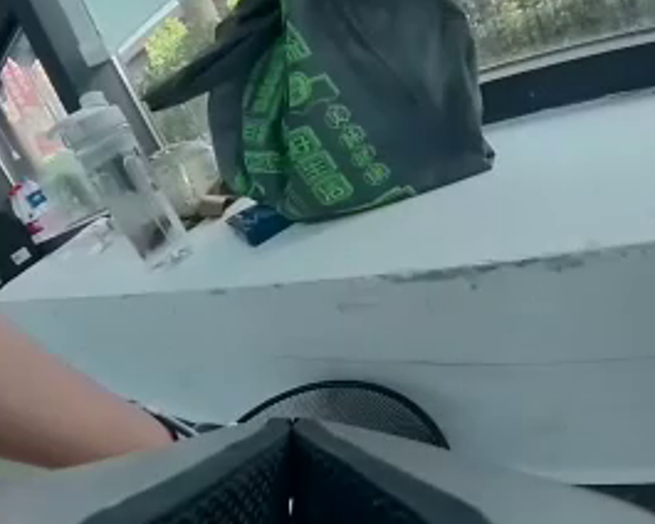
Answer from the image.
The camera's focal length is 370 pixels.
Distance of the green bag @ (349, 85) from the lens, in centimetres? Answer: 31.9 cm.
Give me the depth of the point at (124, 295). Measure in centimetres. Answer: 44.5 cm.
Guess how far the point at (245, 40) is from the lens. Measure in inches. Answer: 13.0 in.
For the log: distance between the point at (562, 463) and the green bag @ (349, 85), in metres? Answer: 0.400 m.
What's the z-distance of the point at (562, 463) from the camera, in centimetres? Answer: 30.1 cm.
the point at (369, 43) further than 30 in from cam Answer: No.
